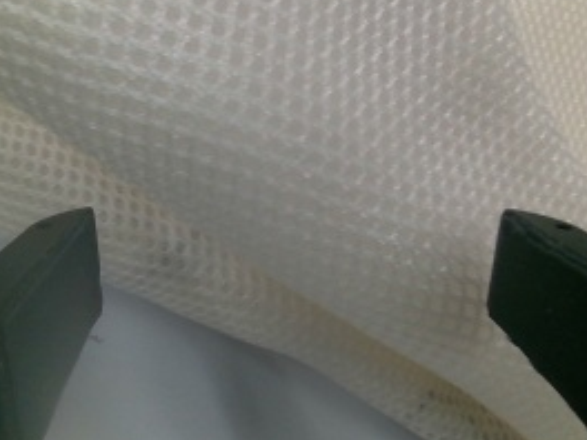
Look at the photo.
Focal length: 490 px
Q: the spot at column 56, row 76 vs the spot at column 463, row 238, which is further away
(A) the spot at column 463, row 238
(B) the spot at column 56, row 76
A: A
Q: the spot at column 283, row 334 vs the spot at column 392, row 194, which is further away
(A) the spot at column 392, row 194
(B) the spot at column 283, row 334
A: B
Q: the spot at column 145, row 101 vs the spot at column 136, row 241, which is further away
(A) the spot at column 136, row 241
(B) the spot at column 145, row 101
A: A
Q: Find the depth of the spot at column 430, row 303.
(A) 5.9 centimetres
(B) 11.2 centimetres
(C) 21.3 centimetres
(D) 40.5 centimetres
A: B
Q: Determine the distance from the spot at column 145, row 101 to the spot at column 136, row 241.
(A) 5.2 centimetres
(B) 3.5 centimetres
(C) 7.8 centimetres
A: A
